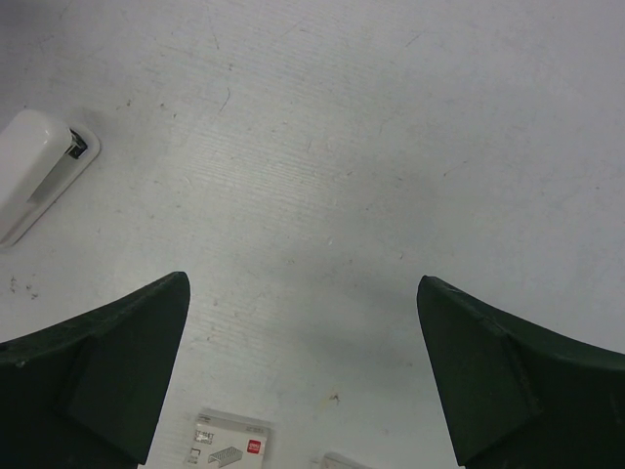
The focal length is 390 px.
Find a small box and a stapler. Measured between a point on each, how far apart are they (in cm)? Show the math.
Small box: at (229, 444), depth ≈ 26.4 cm
Stapler: at (44, 151), depth ≈ 22.6 cm
Offset across the image ≈ 21.9 cm
Depth offset = 26.4 − 22.6 = 3.8 cm
Distance = √(offset across the image² + depth offset²) = √(21.9² + 3.8²) = 22.2 cm
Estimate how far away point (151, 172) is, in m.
0.275
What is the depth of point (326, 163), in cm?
28.0
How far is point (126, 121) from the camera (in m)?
0.274
